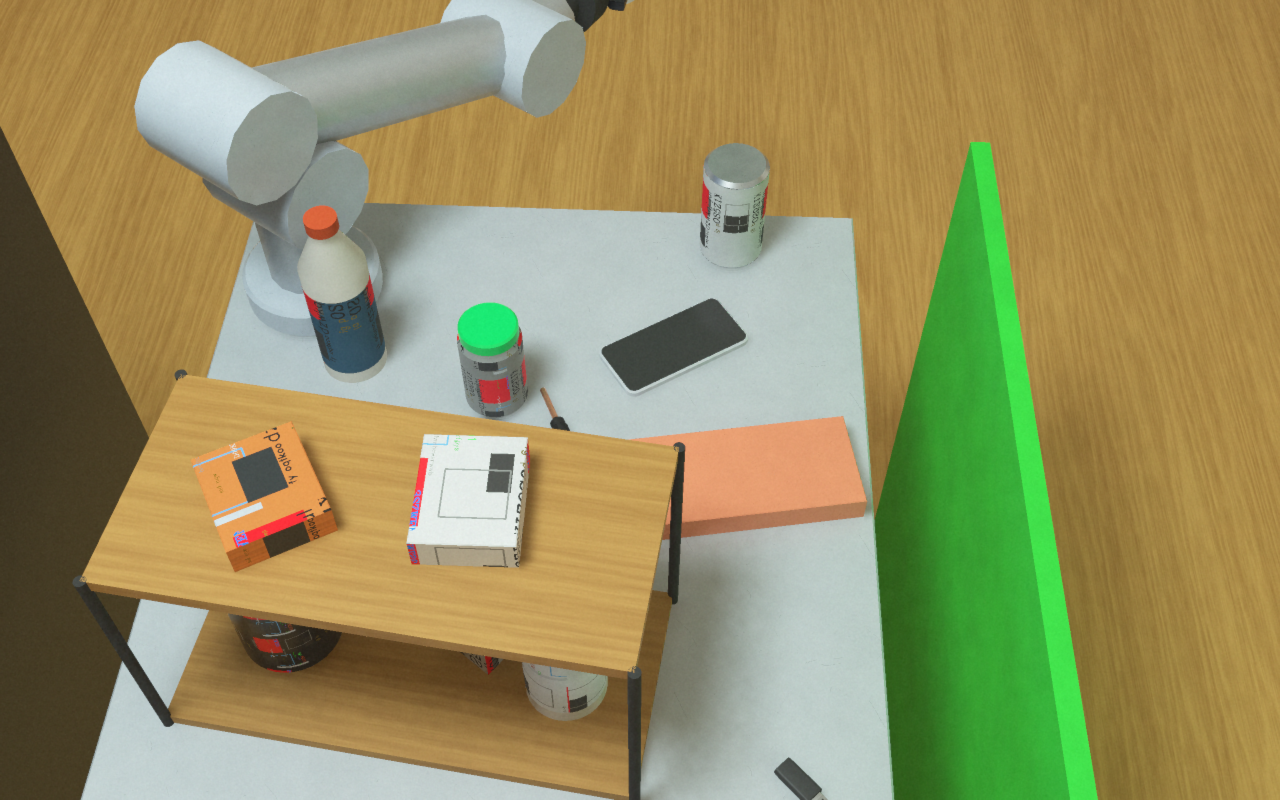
1. How far into the scene is the jar at (492, 359), counting from the camera? Use cm. Use a full sentence.
From where the picture was taken, the jar at (492, 359) is about 126 cm away.
2. What's the spatial distance between pixel (752, 195) and the box at (767, 476)? Use cm. Use a full sentence.
As the crow flies, pixel (752, 195) to the box at (767, 476) is 29 cm.
3. What's the camera's distance to the box at (767, 476)? Use cm. Use a full sentence.
Measured from the camera, the box at (767, 476) is 126 cm away.
4. Say which is more distant from the camera: the can at (733, 205) or pixel (554, 697). Use a full sentence.
Comparing how far the can at (733, 205) and pixel (554, 697) are from the camera, the farther is the can at (733, 205).
5. What distance separates the bottle at (340, 299) from the jar at (492, 359)? Use cm. Use a full sentence.
The real-world distance between the bottle at (340, 299) and the jar at (492, 359) is approximately 15 cm.
6. How far is the can at (733, 205) away from pixel (380, 341)? Use cm. Use a full sentence.
Taking depth into account, the can at (733, 205) and pixel (380, 341) are 37 cm apart.
